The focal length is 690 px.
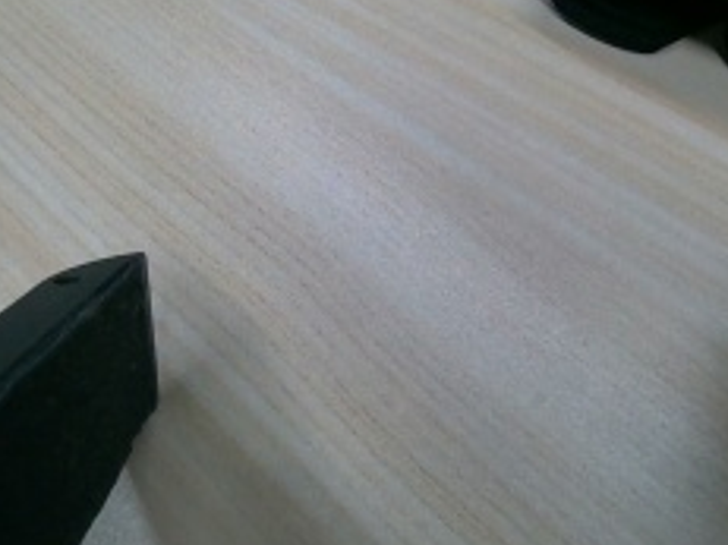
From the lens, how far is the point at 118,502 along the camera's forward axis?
0.319 feet

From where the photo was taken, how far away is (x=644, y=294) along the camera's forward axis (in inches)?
4.16

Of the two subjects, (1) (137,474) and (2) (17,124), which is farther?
(2) (17,124)

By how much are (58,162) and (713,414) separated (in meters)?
0.114

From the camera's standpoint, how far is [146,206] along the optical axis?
116mm

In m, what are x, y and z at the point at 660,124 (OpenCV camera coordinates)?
(0.053, -0.027, 0.118)

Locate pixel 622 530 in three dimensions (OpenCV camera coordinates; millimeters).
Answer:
(35, 35, 92)

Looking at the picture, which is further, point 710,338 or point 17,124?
point 17,124

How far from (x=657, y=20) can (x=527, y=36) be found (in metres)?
0.024

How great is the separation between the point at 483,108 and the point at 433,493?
0.218 ft

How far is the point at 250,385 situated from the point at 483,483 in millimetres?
36

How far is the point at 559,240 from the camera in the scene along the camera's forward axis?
0.110m

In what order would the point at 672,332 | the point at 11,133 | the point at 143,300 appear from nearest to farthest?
the point at 143,300 → the point at 672,332 → the point at 11,133

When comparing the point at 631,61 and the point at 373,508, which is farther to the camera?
the point at 631,61

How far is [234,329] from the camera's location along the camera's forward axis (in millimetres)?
107

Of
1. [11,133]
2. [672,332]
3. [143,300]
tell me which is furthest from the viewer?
[11,133]

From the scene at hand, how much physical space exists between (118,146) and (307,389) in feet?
0.183

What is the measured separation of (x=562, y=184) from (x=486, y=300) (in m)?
0.026

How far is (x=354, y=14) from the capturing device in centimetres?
13.2

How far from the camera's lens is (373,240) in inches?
4.40

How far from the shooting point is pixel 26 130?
124 mm

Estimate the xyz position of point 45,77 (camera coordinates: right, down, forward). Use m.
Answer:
(-0.059, -0.037, 0.129)

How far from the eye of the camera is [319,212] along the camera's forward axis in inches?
4.51
